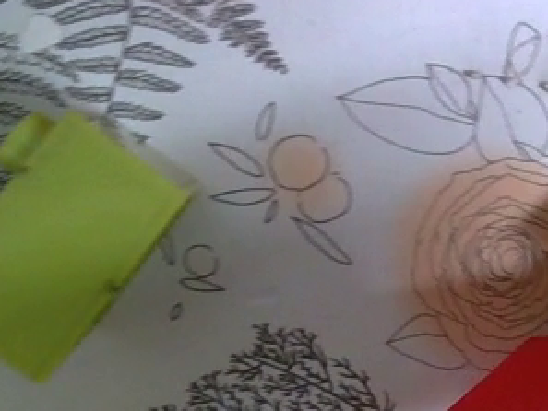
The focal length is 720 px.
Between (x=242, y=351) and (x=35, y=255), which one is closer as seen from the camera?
(x=35, y=255)

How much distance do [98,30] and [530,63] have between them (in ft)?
0.26

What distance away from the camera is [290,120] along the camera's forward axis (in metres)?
0.13

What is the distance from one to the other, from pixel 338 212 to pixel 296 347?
0.03 m

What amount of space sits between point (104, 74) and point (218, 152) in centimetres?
2.3

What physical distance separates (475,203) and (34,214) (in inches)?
2.99

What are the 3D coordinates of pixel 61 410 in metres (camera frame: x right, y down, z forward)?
(-0.036, 0.036, 0.134)

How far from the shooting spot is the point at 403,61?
0.427 ft

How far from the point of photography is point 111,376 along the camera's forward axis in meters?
0.13

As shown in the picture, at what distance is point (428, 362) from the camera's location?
0.440ft

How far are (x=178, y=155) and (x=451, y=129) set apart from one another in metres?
0.05

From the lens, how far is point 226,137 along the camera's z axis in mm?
131

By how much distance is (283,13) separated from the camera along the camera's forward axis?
5.09 inches

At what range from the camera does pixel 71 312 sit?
0.10 m

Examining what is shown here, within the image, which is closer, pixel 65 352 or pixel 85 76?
pixel 65 352

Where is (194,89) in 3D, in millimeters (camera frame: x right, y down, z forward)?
(-14, -20, 130)

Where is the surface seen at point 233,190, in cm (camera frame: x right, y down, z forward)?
(-0.7, -0.3, 13.1)

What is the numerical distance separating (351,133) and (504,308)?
45 mm

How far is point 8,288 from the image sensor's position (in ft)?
0.33

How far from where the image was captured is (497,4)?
130 mm

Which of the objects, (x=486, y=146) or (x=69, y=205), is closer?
(x=69, y=205)
